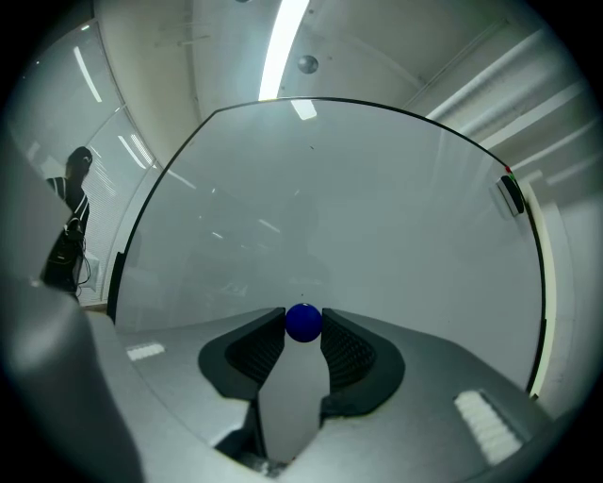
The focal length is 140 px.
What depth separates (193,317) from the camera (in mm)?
166

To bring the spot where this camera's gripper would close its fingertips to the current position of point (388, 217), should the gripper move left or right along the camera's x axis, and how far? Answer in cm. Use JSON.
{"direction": "right", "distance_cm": 12.6}

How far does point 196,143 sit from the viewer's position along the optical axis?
12.14 inches

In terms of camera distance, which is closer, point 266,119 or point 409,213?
point 409,213

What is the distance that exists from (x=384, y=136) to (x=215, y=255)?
0.380 m

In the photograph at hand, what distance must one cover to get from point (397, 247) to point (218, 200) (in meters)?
0.288

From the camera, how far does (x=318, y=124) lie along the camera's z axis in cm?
25.6

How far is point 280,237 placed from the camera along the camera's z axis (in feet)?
0.617

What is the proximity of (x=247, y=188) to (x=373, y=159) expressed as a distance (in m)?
0.221

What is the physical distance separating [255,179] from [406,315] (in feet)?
0.973

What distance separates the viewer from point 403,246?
0.165m

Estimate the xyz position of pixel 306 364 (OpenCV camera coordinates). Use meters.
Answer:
(0.005, 0.150, 0.136)

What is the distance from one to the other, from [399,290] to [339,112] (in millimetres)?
380

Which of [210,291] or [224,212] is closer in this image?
[210,291]

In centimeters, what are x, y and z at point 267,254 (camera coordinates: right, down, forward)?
(-4.7, 2.1, 18.3)

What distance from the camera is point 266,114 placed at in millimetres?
296

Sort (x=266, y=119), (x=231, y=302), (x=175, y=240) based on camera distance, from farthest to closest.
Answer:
(x=266, y=119) → (x=175, y=240) → (x=231, y=302)

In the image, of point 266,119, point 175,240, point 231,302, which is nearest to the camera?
point 231,302

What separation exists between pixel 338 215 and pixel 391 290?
0.117m

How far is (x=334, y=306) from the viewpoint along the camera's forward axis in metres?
0.155

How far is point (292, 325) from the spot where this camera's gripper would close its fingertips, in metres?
0.016

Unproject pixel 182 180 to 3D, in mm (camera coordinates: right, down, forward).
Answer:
(-283, -135, 262)

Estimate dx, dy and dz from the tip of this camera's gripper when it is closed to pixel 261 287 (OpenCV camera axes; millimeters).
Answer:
(-45, 9, 64)

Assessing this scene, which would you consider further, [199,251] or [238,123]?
[238,123]

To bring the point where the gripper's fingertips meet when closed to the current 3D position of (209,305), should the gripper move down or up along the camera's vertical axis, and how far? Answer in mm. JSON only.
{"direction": "down", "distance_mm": 42}

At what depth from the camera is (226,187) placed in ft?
0.753

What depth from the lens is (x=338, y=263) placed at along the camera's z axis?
16.9cm
